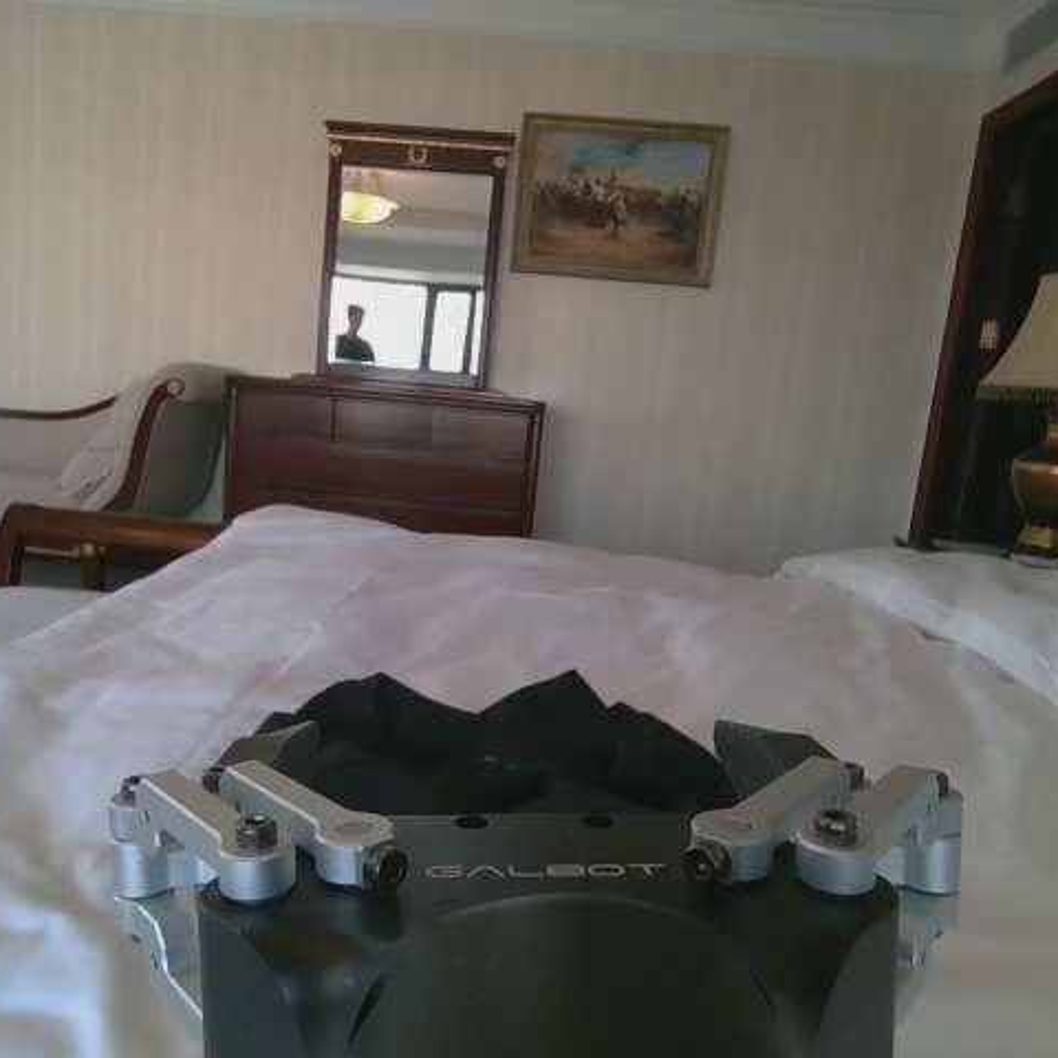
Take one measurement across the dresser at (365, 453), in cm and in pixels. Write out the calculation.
Physical size ≈ 109.7 cm
Endpoints: (228, 445), (536, 464)
Apparent size = √((536 - 228)² + (464 - 445)²) = 309 px
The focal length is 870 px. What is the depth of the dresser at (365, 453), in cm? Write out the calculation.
Depth = focal length · physical size / apparent size = 870 · 109.7 / 309 = 308.9 cm
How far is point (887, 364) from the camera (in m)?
3.404
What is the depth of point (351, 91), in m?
3.344
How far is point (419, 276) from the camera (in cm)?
341.3
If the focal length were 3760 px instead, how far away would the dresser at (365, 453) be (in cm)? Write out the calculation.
Depth = focal length · physical size / apparent size = 3760 · 109.7 / 309 = 1334.9 cm
